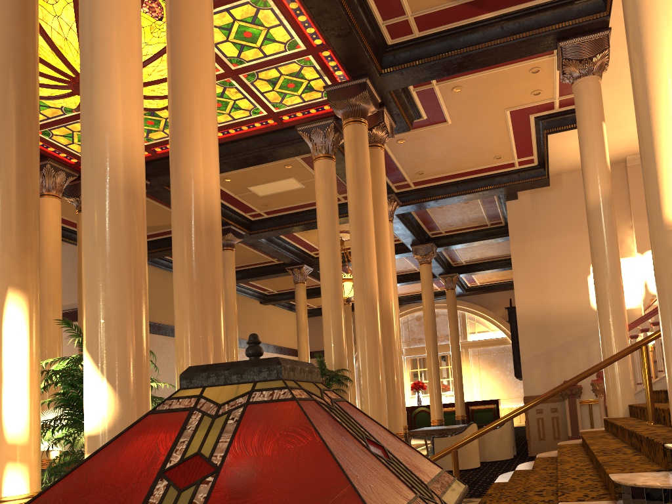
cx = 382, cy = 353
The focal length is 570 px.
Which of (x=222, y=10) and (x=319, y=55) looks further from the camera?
(x=319, y=55)

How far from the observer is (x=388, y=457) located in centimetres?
46

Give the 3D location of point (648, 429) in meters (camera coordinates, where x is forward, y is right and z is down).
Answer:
(4.43, 2.09, 0.59)

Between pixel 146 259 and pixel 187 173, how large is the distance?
3.20 feet

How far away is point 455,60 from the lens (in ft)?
25.4

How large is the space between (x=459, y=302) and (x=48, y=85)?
62.3 ft

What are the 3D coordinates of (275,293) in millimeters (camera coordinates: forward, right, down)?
(22187, -4116, -2358)

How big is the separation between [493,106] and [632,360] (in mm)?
6194

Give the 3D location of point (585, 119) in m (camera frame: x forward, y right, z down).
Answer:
(7.47, 2.64, -3.06)

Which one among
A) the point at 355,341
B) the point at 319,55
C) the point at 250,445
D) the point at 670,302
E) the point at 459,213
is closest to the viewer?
the point at 250,445

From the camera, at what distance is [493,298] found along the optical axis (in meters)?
24.4

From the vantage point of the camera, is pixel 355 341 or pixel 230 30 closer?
pixel 230 30

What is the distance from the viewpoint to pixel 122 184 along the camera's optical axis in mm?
3283

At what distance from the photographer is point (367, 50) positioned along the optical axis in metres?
7.41

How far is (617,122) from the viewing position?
10.8 meters

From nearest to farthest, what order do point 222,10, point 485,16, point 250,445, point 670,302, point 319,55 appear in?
point 250,445, point 670,302, point 222,10, point 485,16, point 319,55

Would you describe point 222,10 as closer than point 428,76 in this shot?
Yes

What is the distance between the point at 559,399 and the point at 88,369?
11028 millimetres

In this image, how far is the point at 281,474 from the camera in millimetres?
361

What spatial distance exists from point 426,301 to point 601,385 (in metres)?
7.96

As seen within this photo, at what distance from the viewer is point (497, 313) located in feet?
79.8

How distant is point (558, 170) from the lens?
12811 millimetres

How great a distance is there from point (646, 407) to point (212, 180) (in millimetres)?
4508
